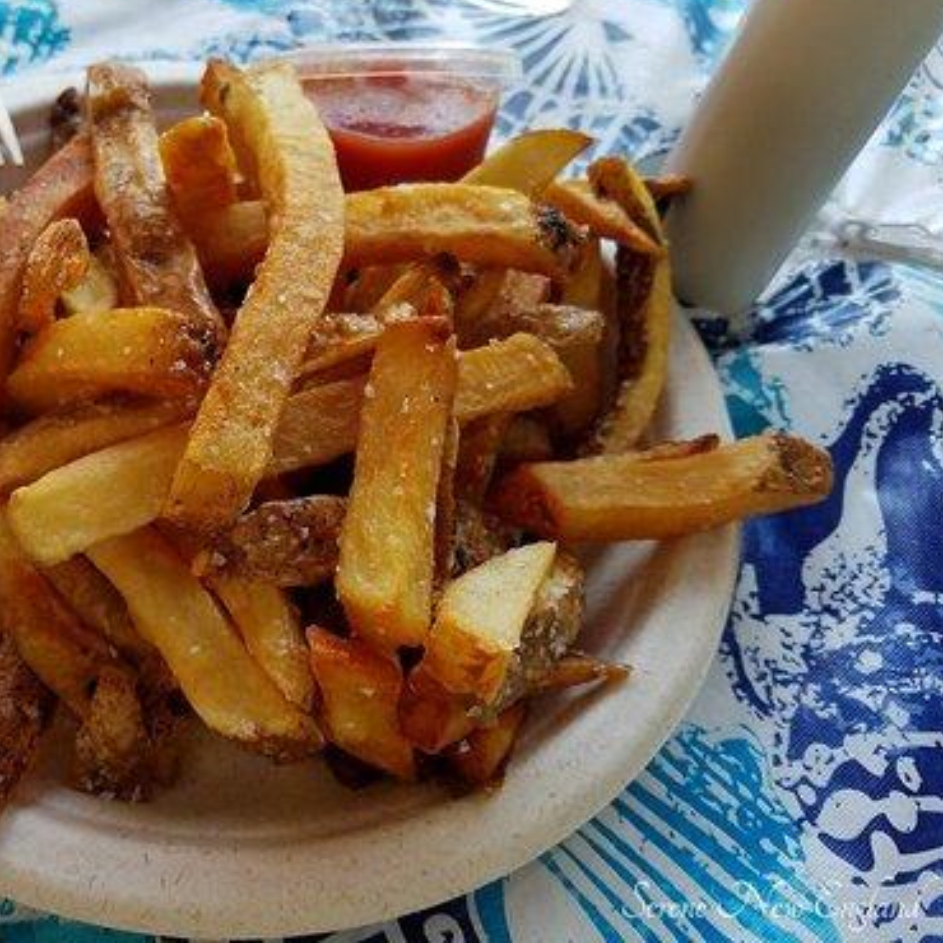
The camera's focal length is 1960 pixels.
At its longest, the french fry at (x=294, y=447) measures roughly 4in.
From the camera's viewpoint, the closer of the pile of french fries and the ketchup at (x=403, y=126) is the pile of french fries.
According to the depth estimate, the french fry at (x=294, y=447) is 16in from the camera.
